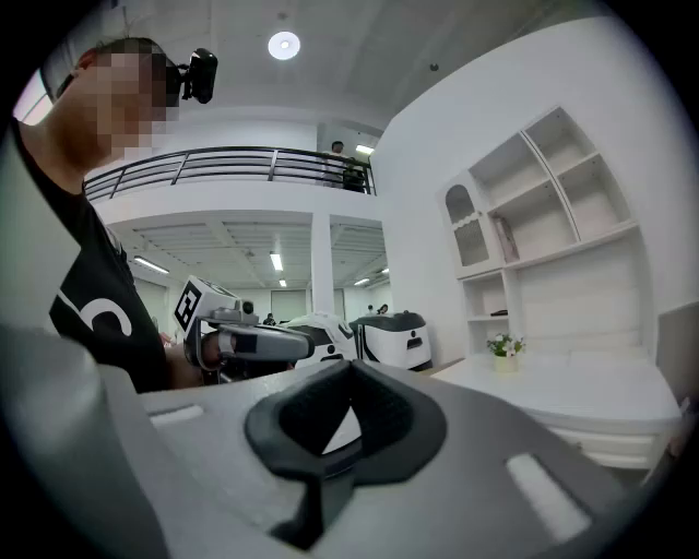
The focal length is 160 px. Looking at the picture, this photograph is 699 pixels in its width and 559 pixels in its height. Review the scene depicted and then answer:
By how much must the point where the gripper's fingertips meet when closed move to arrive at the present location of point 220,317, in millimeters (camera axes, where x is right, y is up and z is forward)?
(-144, 8, 54)

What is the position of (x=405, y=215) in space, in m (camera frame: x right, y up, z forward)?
(0.645, 0.728, 1.792)

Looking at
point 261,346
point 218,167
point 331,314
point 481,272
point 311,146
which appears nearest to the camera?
point 261,346

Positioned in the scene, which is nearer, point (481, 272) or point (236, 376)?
point (236, 376)

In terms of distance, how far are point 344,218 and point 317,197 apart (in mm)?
469

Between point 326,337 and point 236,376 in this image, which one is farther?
point 326,337

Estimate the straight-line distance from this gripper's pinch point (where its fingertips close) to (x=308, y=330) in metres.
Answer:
0.901

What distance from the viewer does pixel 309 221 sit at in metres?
2.175

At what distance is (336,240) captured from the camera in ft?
9.803

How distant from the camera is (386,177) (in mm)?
2122

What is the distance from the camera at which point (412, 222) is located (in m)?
1.693

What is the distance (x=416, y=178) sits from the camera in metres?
1.566

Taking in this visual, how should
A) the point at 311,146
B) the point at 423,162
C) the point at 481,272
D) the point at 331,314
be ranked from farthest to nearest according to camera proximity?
the point at 311,146 > the point at 423,162 > the point at 331,314 > the point at 481,272

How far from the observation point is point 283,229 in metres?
2.727

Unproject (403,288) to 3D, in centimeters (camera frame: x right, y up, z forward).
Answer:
(62.3, -12.2, 186.8)

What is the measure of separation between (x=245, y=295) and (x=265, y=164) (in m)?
4.765

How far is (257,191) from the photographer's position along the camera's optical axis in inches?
70.84

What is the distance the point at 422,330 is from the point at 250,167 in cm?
310.0

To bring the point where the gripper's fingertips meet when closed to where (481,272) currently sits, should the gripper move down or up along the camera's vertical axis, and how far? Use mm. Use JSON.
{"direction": "up", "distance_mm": 86}

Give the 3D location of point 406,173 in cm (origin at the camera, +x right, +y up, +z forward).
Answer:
(67.2, 124.9, 170.6)

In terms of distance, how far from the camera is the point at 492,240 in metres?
0.713

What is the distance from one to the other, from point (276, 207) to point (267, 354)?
6.911ft

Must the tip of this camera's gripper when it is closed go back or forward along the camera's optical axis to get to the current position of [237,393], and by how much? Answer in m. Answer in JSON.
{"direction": "back", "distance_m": 0.054}

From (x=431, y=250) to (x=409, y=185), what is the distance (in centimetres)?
84.6

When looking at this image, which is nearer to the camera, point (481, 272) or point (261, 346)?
point (261, 346)

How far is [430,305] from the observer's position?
146.5 centimetres

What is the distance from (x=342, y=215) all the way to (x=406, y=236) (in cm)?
88.1
